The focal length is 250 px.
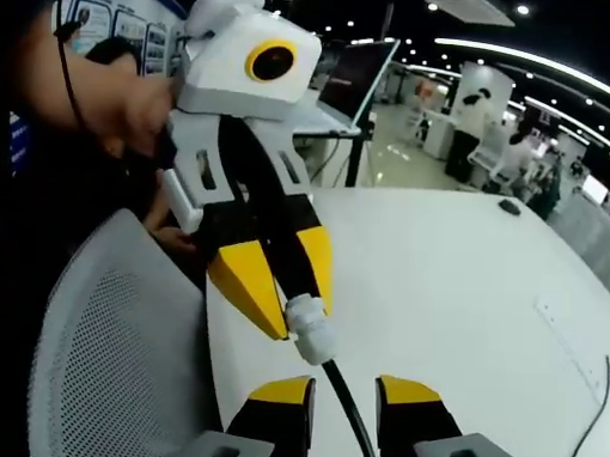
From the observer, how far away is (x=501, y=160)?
2.06 m

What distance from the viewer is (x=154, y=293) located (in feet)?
0.78

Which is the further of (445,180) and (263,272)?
(445,180)

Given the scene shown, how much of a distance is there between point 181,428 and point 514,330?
0.50 metres

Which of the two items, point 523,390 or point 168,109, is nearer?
point 168,109

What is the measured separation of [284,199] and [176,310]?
0.737 feet

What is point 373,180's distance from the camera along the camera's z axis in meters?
2.66

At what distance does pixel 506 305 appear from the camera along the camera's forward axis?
0.34 meters

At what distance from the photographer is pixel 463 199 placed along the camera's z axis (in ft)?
2.29

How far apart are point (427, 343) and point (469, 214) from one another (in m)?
0.49

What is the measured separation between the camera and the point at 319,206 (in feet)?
1.75

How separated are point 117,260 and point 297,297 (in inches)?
8.11

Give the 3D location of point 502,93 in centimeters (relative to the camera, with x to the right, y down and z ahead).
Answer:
(391.5, -298.6, 349.3)

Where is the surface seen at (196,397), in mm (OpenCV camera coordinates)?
(-124, 176, 211)

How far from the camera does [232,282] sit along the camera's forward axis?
10.2cm

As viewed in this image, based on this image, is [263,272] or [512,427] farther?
[512,427]

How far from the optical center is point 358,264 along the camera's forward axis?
39.6 centimetres

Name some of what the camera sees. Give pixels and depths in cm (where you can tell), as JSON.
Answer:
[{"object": "gland", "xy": [311, 330], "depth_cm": 9.9}, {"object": "cable", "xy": [348, 410]}]
